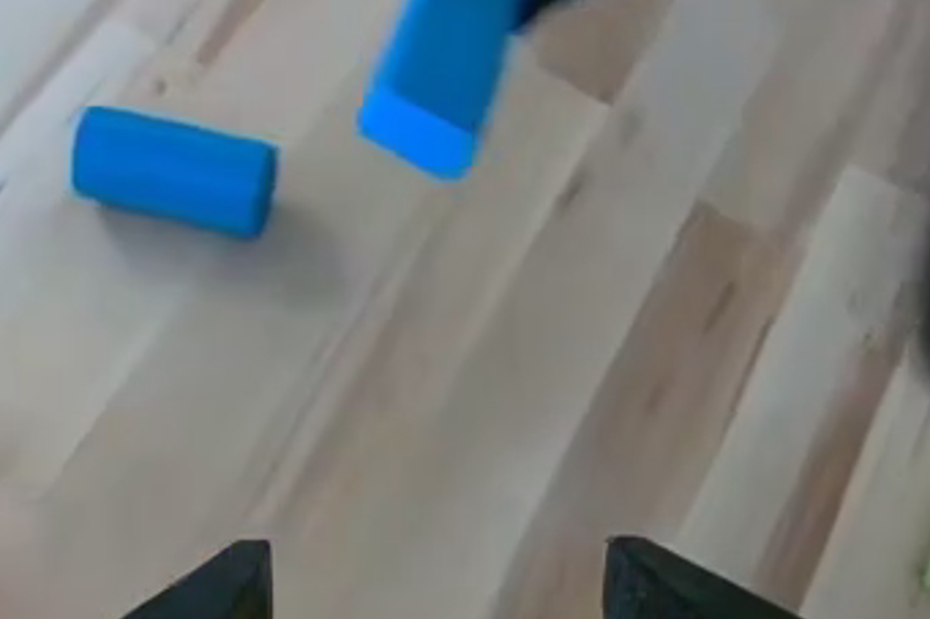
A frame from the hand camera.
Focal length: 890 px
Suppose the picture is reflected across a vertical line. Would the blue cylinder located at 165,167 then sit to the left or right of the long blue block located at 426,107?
right
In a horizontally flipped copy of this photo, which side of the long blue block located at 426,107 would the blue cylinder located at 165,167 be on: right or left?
right
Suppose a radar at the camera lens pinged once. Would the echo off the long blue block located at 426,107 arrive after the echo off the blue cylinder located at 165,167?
no
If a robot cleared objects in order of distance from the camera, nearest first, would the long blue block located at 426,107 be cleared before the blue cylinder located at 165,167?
yes
